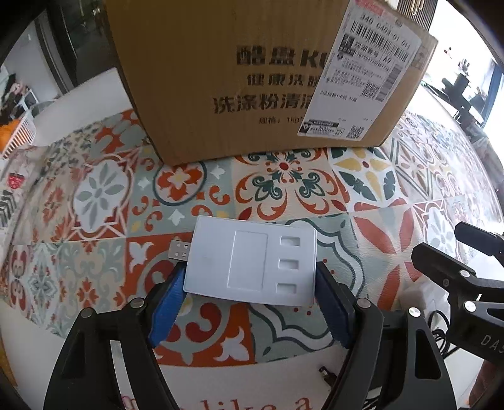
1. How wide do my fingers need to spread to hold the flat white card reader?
4.7 cm
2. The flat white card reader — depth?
10.8 cm
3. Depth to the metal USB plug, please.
13.3 cm
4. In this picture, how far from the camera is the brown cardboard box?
9.2 cm
